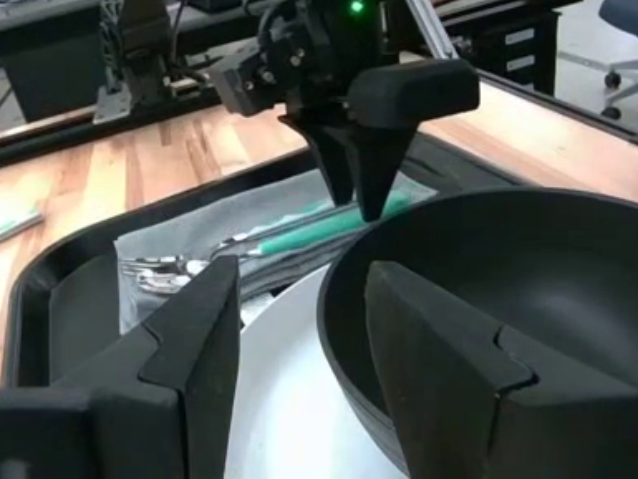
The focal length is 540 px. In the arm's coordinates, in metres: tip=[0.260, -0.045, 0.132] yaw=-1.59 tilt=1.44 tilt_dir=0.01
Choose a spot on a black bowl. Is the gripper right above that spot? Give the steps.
Black bowl: pixel (620, 285)
Going straight down, the gripper lands: below the picture
Offset right in the picture ≈ 0.126 m
Offset up in the picture ≈ 0.093 m
Picture right, in the arm's axes = (cos(yaw), sin(yaw)) = (cos(-1.59), sin(-1.59)) = (-0.019, -1.000)
Picture up, in the arm's axes = (-sin(yaw), cos(yaw)) = (1.000, -0.019)
Move = offset right × picture right + offset up × picture up = 0.126 × (-0.019, -1.000) + 0.093 × (1.000, -0.019) = (0.091, -0.128) m
New position = tip + move = (0.260, -0.045) + (0.091, -0.128) = (0.351, -0.173) m
Length of the move = √(0.091² + (-0.128)²) = 0.157 m
Lined up (within 0.02 m)? 0.157 ≥ 0.02, so no
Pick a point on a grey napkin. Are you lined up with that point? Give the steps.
Grey napkin: pixel (285, 199)
Going straight down, the gripper lands: below the picture
Offset right in the picture ≈ -0.016 m
Offset up in the picture ≈ 0.286 m
Picture right, in the arm's axes = (cos(yaw), sin(yaw)) = (cos(-1.59), sin(-1.59)) = (-0.019, -1.000)
Picture up, in the arm's axes = (-sin(yaw), cos(yaw)) = (1.000, -0.019)
Move = offset right × picture right + offset up × picture up = -0.016 × (-0.019, -1.000) + 0.286 × (1.000, -0.019) = (0.286, 0.011) m
New position = tip + move = (0.260, -0.045) + (0.286, 0.011) = (0.546, -0.034) m
Length of the move = √(0.286² + 0.011²) = 0.286 m
Lined up (within 0.02 m)? 0.286 ≥ 0.02, so no
